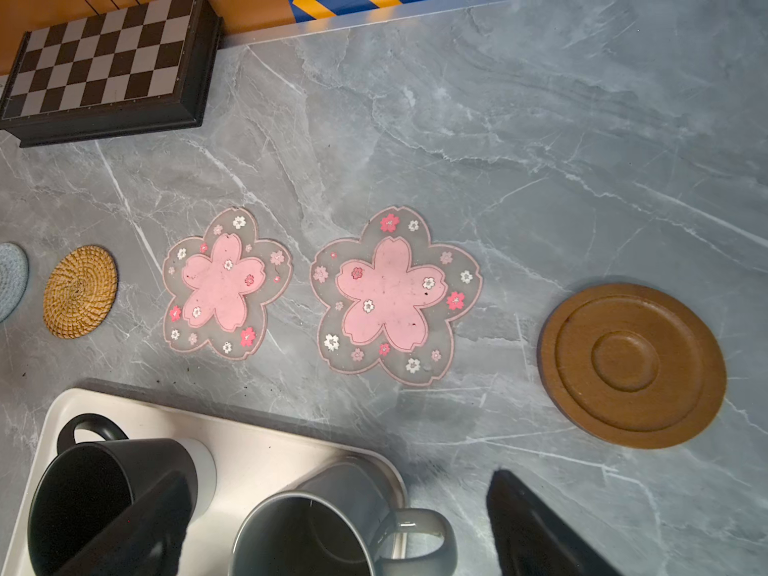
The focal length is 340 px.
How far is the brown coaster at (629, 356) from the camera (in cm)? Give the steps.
Actual size ≈ 10.7 cm
Edges: (614, 442), (650, 288)
Size in the image = √((650 - 614)² + (442 - 288)²) = 158 px
Depth = focal length · actual size / size in the image = 340 · 10.7 / 158 = 23.0 cm
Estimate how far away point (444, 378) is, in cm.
28.1
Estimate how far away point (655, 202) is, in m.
0.271
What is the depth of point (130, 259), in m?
0.401
